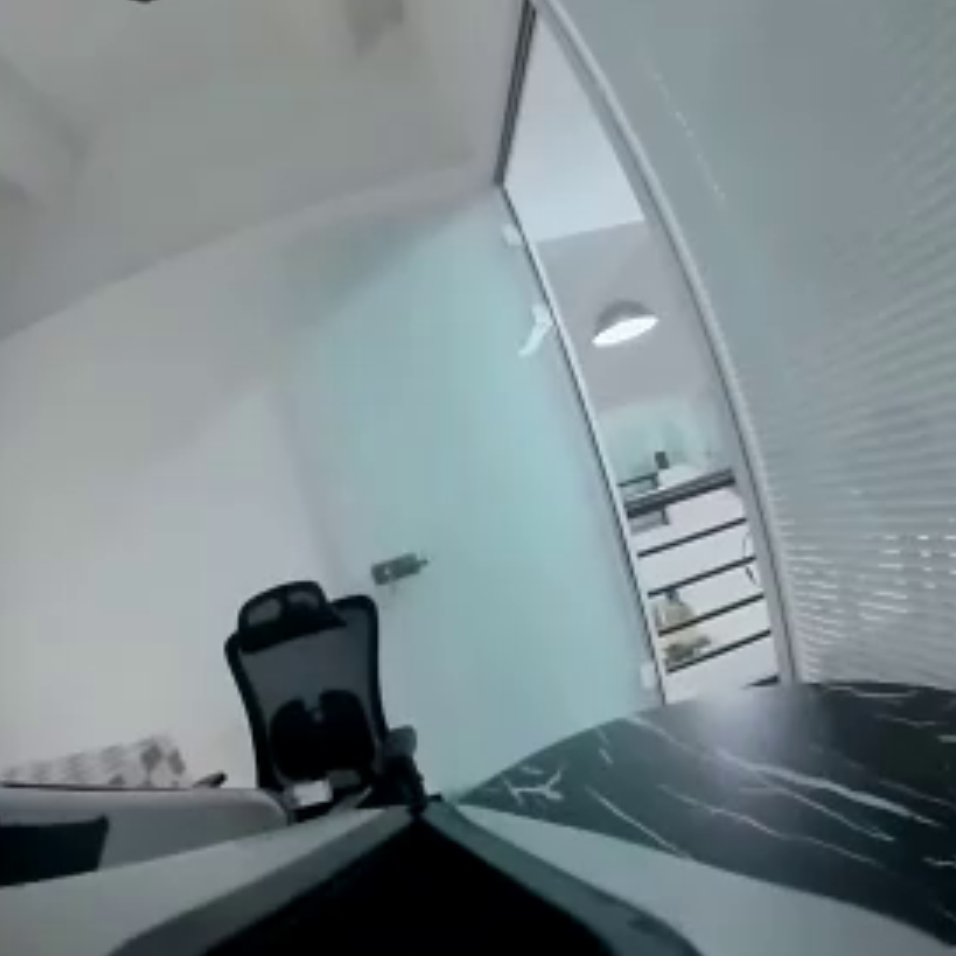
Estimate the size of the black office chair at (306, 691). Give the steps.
Physical size ≈ 62.4 cm
Endpoints: (296, 582), (315, 781)
Size in pixels = sqrt((315 - 296)^2 + (781 - 582)^2) = 200 px
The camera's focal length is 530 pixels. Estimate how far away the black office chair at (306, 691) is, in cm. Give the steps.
Depth = focal length * physical size / size in pixels = 530 * 62.4 / 200 = 165.4 cm
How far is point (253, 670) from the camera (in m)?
1.628
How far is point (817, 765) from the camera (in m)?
0.510
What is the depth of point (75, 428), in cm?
193.3
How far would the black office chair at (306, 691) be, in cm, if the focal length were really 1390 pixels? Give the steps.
Depth = focal length * physical size / size in pixels = 1390 * 62.4 / 200 = 433.7 cm
